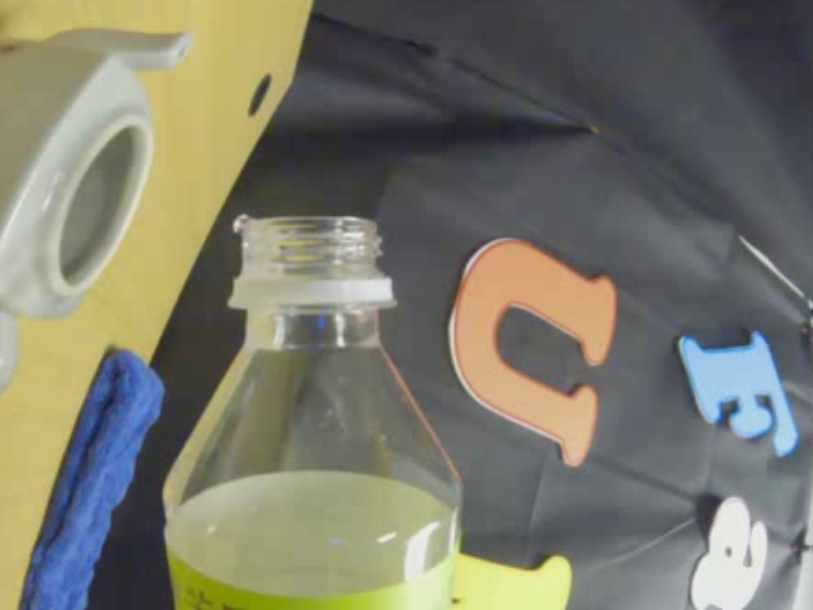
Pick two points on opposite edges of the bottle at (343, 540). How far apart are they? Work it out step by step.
Real size ≈ 5.6 cm
Opposite edges: (167, 540), (457, 540)
Apparent size = 457 - 167 = 290 px
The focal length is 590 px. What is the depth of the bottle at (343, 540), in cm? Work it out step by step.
Distance from the camera = focal length * real size / apparent size = 590 * 5.6 / 290 = 11.4 cm
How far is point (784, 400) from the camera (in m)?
1.112
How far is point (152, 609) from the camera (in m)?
0.614
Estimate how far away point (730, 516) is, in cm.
95.3
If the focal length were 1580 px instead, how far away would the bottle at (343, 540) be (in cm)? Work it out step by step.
Distance from the camera = focal length * real size / apparent size = 1580 * 5.6 / 290 = 30.5 cm
